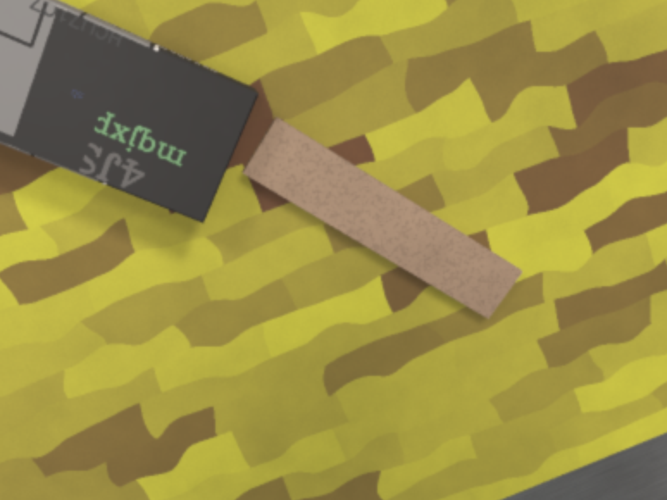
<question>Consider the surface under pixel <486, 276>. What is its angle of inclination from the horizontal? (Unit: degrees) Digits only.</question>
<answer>0</answer>
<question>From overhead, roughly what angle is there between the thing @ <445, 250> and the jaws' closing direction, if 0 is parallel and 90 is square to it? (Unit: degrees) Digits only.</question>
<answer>33</answer>
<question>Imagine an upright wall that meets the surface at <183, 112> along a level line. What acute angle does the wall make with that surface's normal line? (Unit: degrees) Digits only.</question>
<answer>0</answer>
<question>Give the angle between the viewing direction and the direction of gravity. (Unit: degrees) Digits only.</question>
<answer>21</answer>
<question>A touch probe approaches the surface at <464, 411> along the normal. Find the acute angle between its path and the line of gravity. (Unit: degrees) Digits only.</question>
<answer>0</answer>
